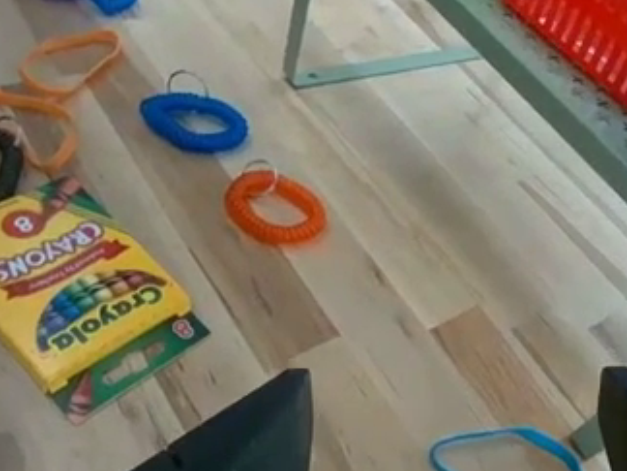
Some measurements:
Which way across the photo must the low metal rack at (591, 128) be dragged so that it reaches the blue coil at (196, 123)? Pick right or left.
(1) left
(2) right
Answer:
(1)
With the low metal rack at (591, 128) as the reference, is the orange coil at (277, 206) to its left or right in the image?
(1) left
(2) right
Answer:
(1)
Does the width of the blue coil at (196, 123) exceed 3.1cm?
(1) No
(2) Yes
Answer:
(2)
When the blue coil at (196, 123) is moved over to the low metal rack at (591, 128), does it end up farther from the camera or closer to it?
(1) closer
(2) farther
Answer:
(1)
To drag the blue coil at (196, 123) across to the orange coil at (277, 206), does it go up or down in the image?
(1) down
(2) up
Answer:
(1)
